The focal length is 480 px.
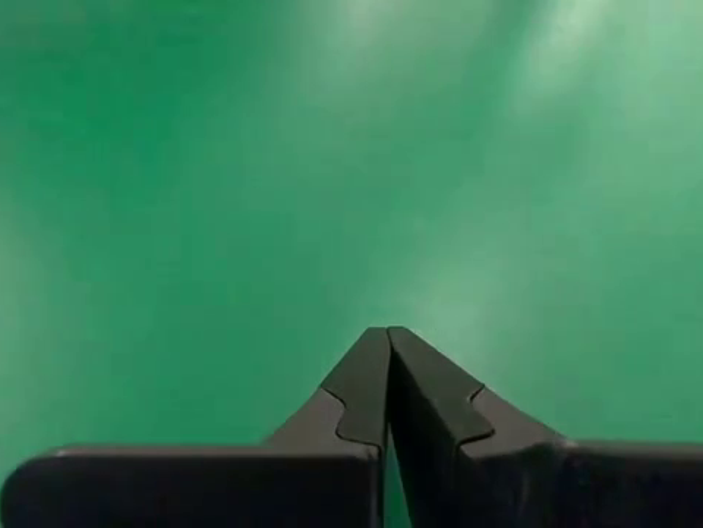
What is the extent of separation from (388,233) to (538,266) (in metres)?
0.045

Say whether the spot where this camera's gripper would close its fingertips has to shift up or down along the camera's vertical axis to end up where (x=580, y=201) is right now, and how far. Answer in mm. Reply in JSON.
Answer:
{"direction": "up", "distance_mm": 41}

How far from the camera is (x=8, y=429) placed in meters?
0.107

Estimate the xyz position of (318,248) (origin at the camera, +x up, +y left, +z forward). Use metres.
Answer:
(0.004, 0.010, 0.138)

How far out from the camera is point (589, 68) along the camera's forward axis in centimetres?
19.1

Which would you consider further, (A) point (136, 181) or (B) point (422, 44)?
(B) point (422, 44)

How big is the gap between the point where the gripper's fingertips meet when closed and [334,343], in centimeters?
1.9

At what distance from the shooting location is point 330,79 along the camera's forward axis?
177 mm

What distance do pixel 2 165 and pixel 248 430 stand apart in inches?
4.59

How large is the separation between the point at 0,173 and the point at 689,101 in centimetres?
24.5

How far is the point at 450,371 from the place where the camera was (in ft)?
0.261

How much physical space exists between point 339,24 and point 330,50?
0.060 feet

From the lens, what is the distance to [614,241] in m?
0.146

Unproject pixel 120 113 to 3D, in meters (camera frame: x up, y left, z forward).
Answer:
(0.052, 0.079, 0.162)

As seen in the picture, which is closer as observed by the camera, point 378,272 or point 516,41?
point 378,272

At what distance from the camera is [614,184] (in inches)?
6.25

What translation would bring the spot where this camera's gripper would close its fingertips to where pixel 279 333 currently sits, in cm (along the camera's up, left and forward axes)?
(0.2, 2.8, 1.4)

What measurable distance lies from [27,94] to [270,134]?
3.43 inches

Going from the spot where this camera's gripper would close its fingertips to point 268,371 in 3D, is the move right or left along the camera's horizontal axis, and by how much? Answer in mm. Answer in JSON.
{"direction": "left", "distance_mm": 30}

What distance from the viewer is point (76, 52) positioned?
177 mm

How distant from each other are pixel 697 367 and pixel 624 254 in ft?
0.120

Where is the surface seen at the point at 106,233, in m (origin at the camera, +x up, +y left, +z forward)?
(0.009, 0.071, 0.136)

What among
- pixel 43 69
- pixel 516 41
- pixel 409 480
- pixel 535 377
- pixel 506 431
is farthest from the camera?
pixel 516 41

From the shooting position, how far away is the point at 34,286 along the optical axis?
0.126 metres

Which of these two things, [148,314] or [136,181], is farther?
[136,181]

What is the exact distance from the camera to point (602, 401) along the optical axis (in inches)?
4.72

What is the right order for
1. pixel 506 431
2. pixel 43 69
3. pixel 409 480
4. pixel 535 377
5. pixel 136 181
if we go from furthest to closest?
1. pixel 43 69
2. pixel 136 181
3. pixel 535 377
4. pixel 409 480
5. pixel 506 431
